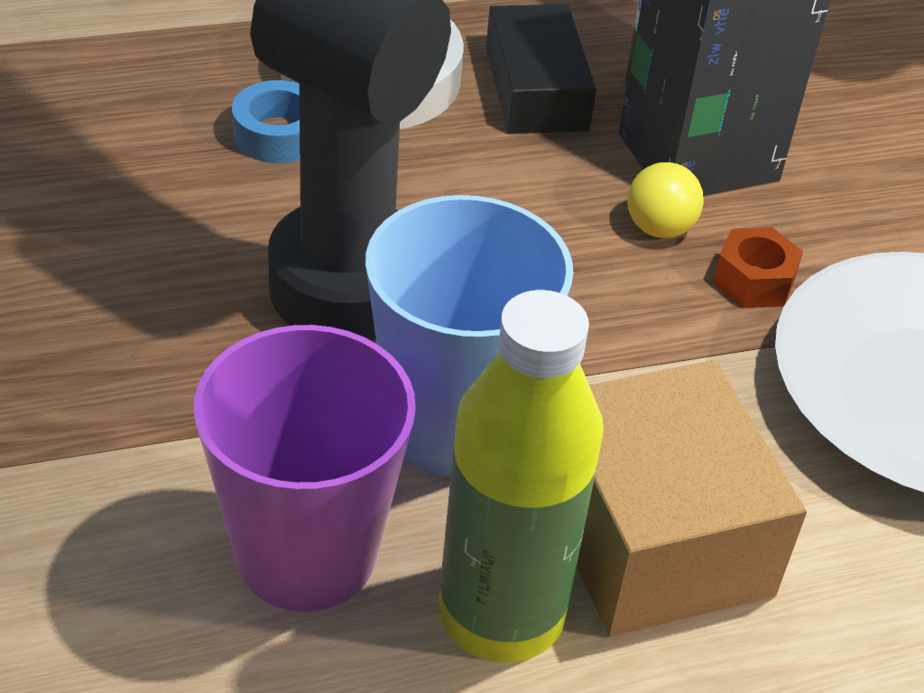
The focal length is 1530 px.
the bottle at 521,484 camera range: 0.546 metres.
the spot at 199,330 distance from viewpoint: 0.748 metres.
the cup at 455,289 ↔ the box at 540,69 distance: 0.218 metres.
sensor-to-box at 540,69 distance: 0.867 metres.
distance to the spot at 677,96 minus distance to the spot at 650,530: 0.195 metres.
